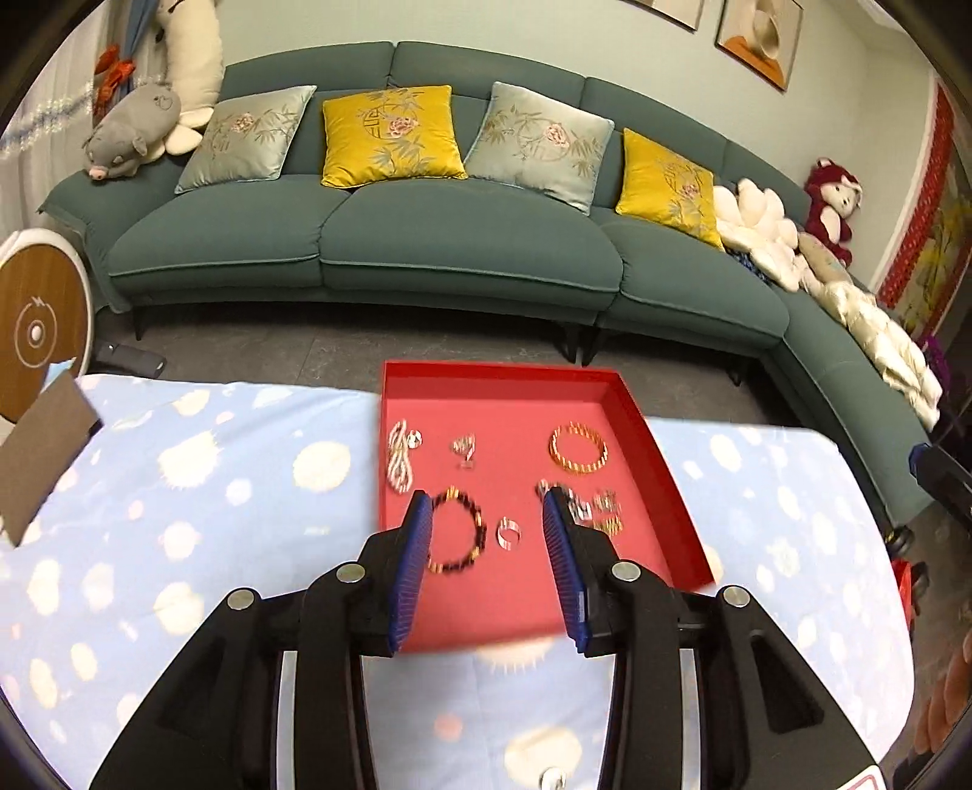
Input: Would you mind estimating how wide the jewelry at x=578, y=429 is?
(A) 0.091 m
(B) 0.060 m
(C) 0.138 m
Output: B
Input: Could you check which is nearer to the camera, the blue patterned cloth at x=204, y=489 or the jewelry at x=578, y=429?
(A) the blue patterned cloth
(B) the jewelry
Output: A
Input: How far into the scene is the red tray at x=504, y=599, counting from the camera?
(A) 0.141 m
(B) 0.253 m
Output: B
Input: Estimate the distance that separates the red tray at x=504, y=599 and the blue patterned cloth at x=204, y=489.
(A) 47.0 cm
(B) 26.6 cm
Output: B
